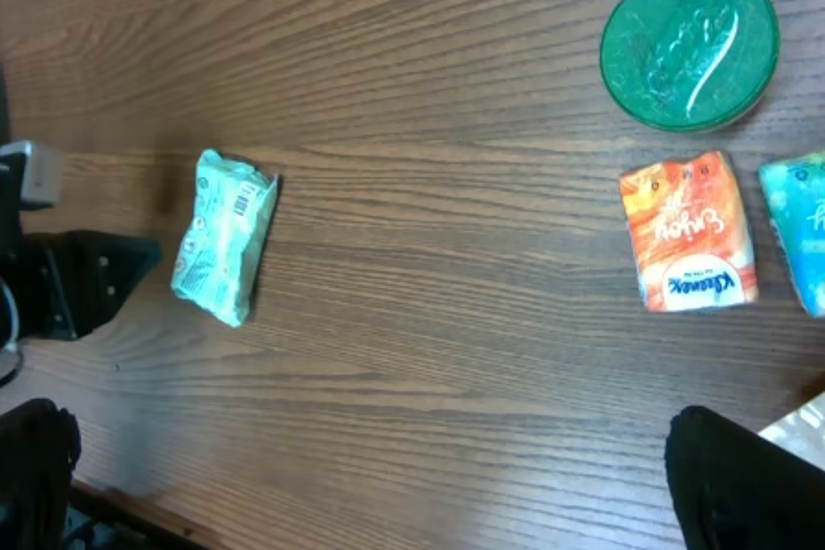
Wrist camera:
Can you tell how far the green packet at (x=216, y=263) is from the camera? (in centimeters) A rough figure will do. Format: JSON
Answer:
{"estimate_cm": 48}
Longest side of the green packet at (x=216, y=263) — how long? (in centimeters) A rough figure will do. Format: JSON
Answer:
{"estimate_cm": 12}
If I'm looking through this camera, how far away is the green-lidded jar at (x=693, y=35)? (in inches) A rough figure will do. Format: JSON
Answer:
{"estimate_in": 9}
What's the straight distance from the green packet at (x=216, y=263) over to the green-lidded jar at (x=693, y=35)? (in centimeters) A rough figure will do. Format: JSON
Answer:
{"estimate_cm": 37}
